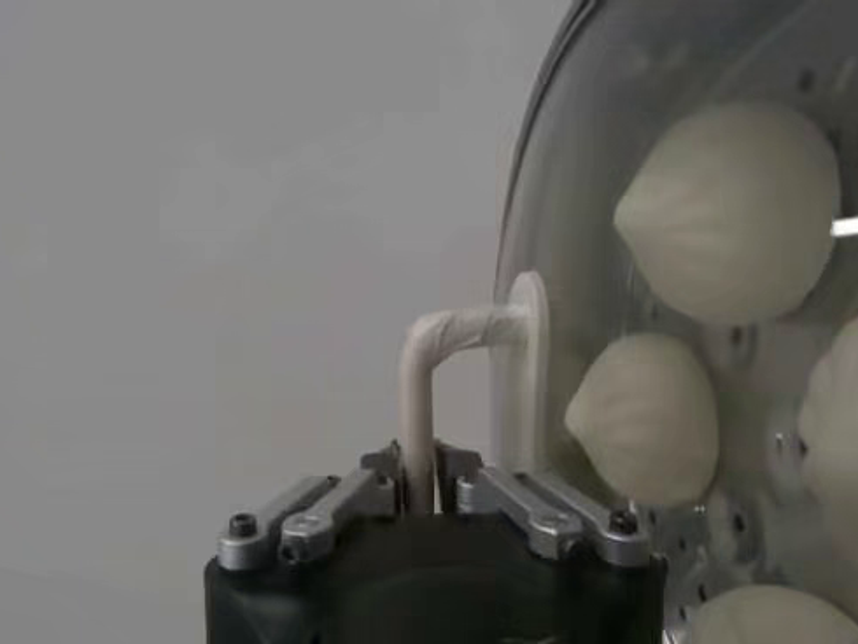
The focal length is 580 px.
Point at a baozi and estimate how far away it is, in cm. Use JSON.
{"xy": [641, 417], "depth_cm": 23.8}
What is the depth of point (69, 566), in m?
0.457
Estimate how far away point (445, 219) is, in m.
0.502
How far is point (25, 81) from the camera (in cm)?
47.9
